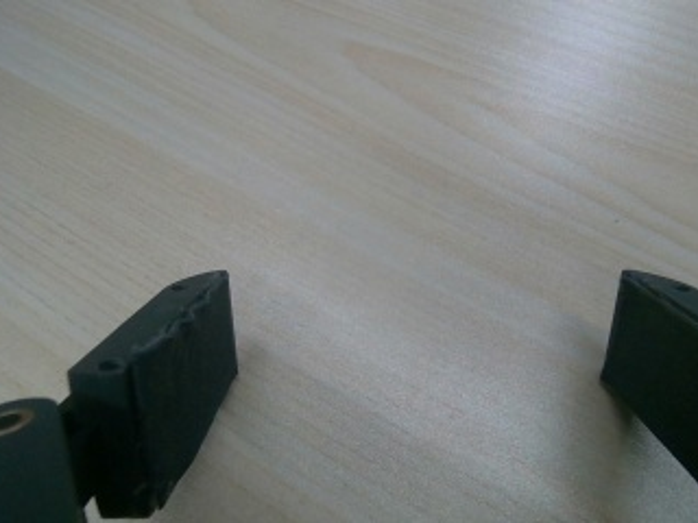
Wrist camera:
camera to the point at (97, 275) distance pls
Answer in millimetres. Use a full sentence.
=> The point at (97, 275) sits 121 millimetres from the camera.
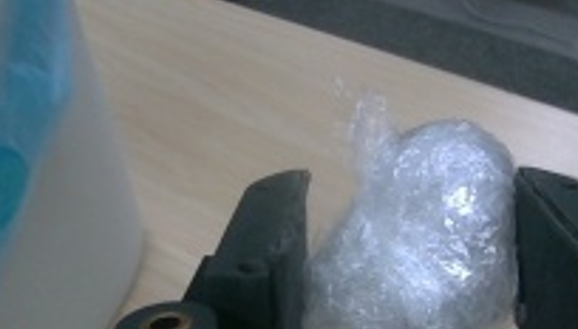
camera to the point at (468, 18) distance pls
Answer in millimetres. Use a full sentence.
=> The point at (468, 18) sits 1635 millimetres from the camera.
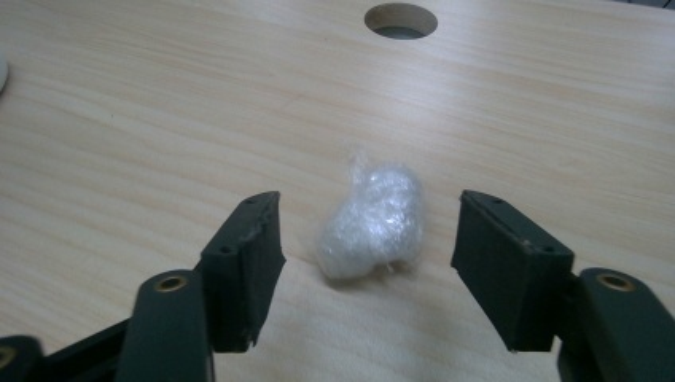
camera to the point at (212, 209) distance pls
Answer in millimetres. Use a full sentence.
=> The point at (212, 209) sits 146 millimetres from the camera.
